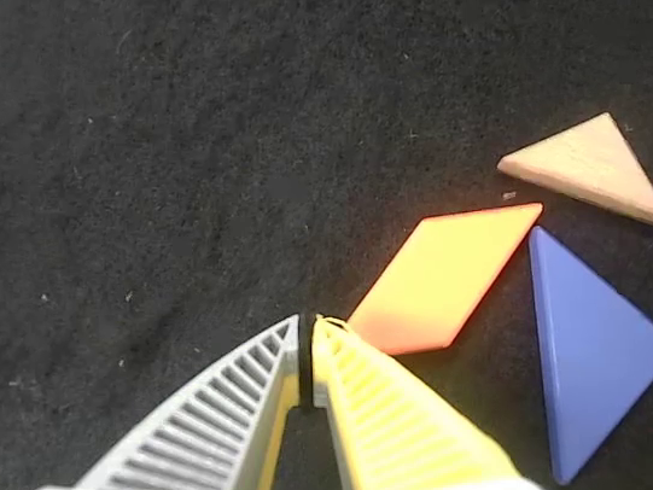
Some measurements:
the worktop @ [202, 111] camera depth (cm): 17
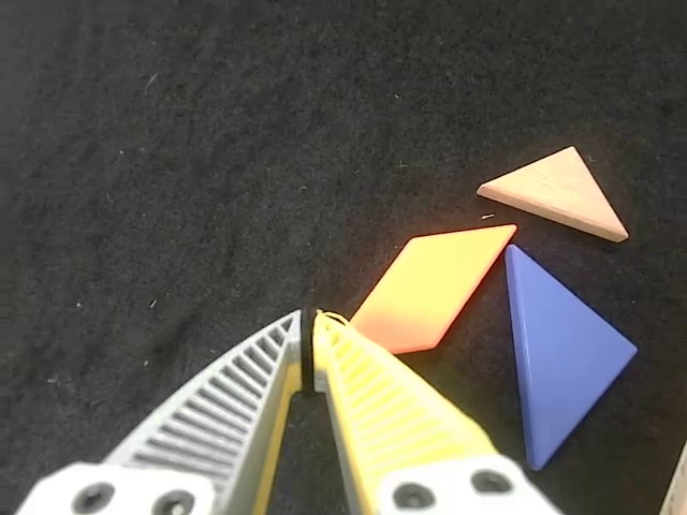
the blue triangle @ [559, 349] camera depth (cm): 14
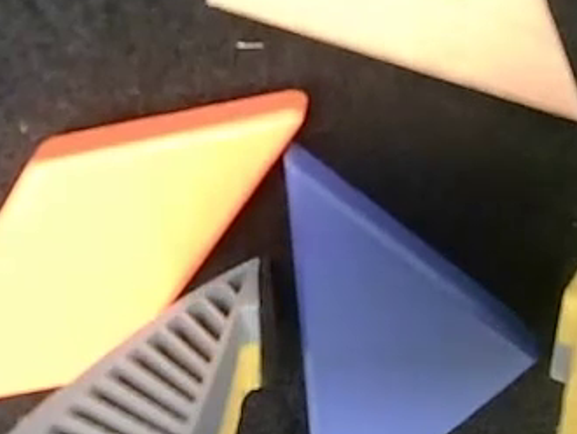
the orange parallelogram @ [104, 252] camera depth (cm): 10
